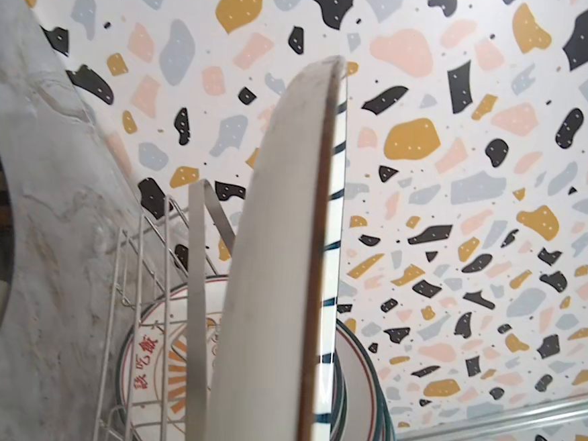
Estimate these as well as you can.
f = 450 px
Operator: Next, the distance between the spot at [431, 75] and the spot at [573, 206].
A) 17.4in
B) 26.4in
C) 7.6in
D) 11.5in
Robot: D
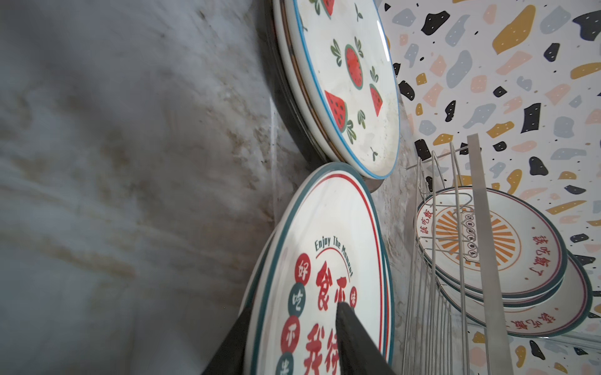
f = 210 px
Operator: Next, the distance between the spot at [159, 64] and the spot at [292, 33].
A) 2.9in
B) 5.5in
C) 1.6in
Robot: A
